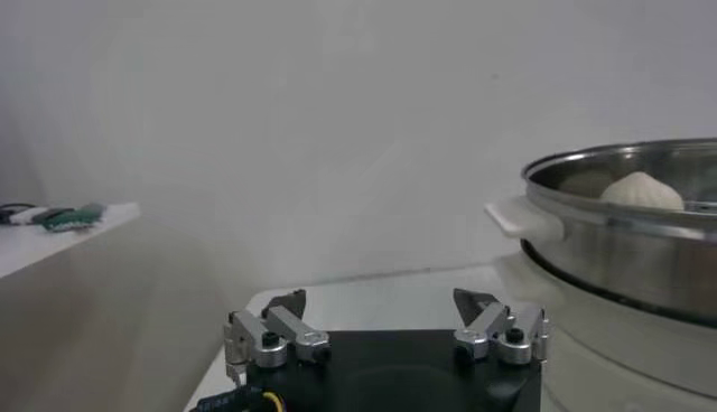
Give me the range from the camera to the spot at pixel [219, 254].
67.1cm
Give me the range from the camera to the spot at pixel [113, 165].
62.7cm
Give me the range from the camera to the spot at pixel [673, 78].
57.8cm
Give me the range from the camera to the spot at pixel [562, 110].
59.3cm
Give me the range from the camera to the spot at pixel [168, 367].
74.0cm
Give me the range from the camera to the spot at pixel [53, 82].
59.1cm
